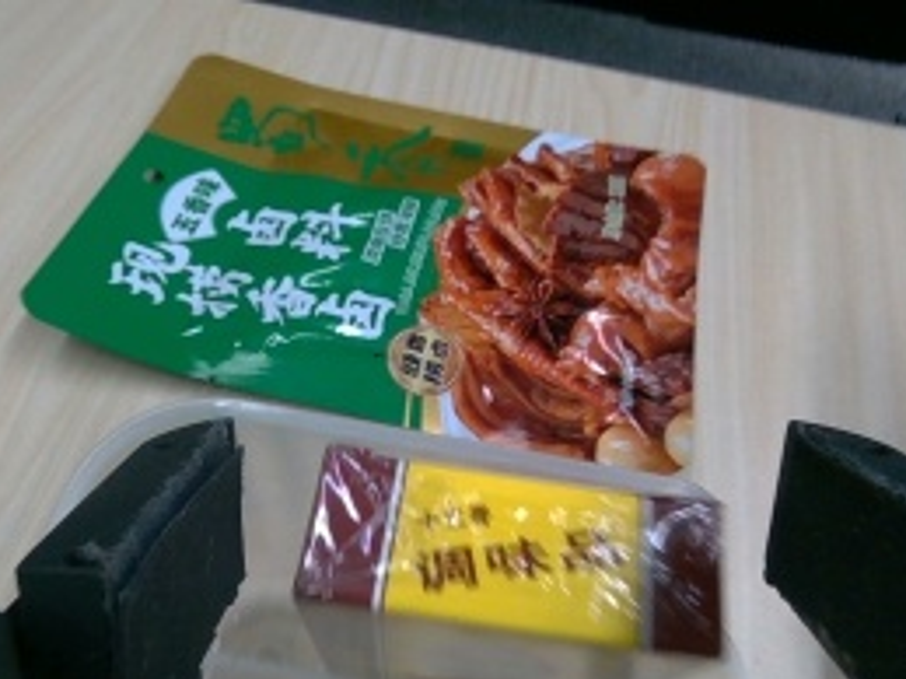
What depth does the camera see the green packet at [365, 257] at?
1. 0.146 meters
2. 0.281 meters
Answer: 2
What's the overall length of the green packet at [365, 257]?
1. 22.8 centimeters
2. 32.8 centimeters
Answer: 1
